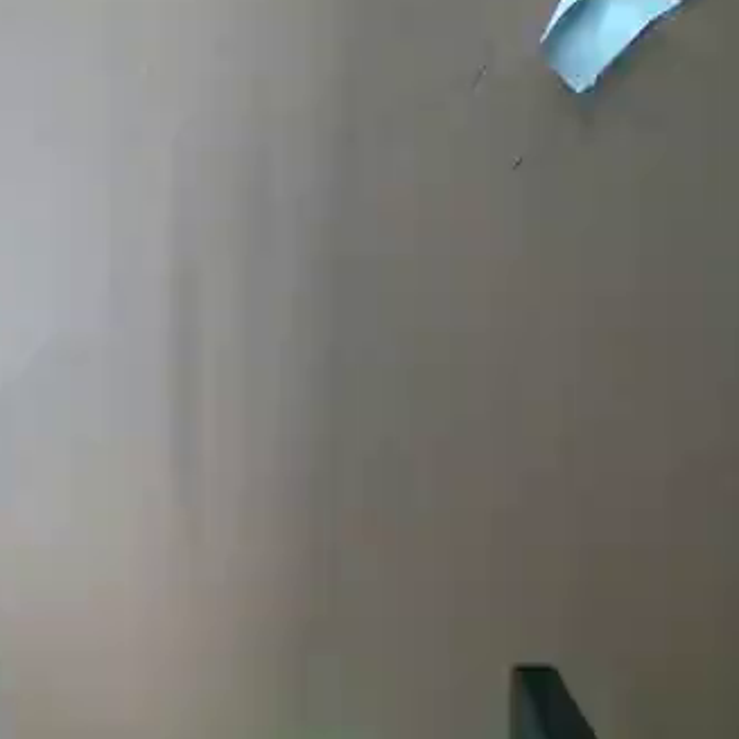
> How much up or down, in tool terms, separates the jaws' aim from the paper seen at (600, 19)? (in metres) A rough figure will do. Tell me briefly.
Moving 0.21 m up aligns it.
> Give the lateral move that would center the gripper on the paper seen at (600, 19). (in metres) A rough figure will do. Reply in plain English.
0.17 m right to line up with the paper seen at (600, 19).
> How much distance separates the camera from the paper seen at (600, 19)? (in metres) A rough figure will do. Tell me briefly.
The camera is 0.48 m from the paper seen at (600, 19).
